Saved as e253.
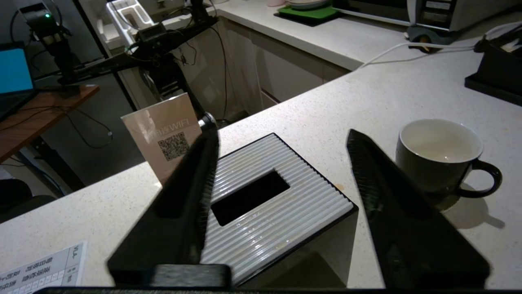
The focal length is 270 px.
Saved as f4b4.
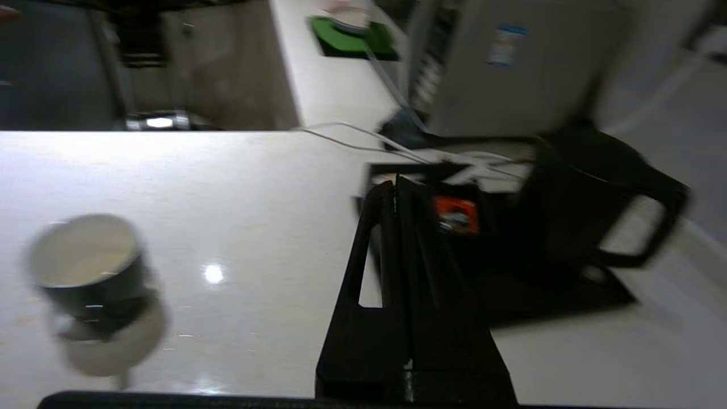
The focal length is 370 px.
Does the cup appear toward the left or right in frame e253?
Right
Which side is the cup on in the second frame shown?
Left
